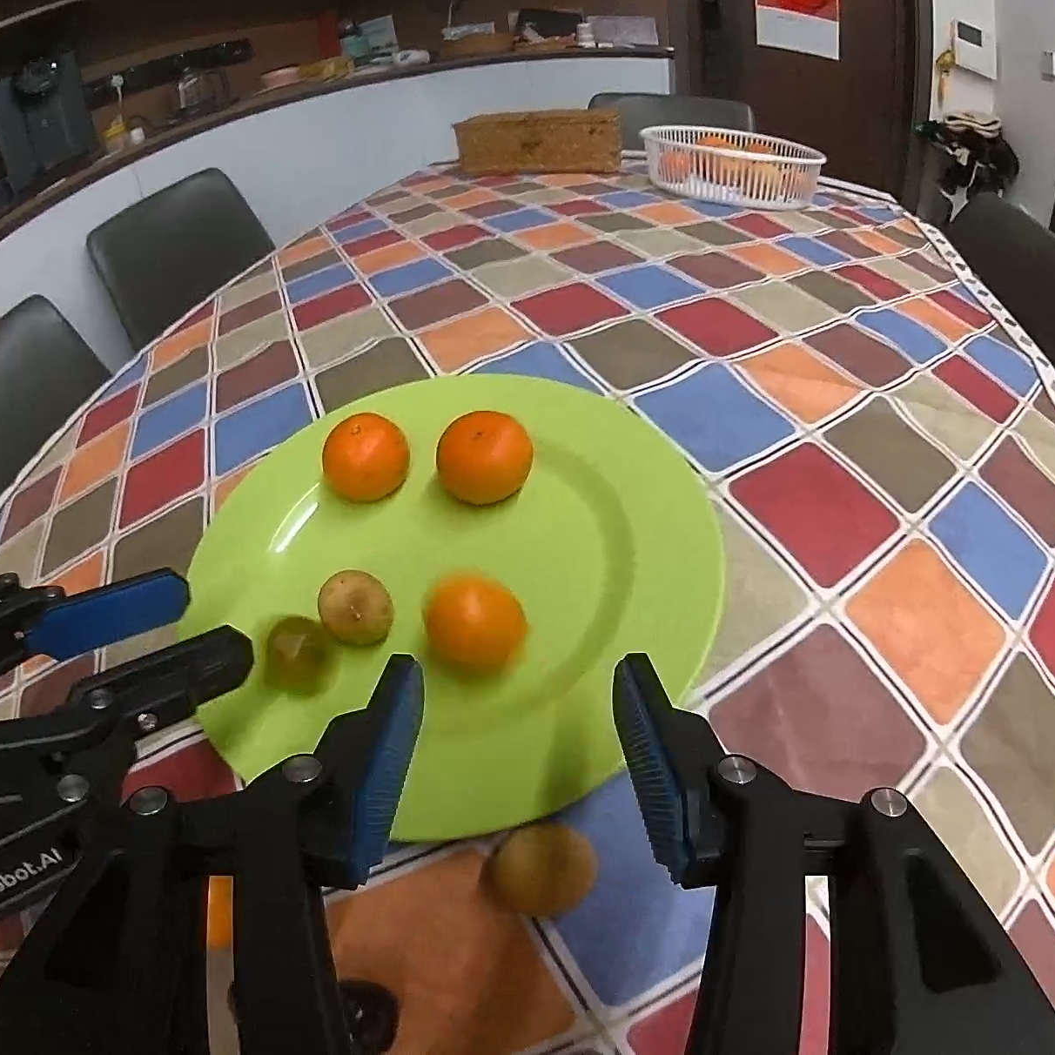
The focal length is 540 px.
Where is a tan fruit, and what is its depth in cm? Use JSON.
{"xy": [356, 608], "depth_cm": 17.4}
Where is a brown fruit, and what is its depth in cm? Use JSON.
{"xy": [543, 869], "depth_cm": 11.7}
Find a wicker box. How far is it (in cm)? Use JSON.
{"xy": [537, 142], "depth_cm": 64.2}
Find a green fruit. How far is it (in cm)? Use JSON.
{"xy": [298, 653], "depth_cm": 15.8}
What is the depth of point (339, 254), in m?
0.51
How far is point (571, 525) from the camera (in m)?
0.21
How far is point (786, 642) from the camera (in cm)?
17.3
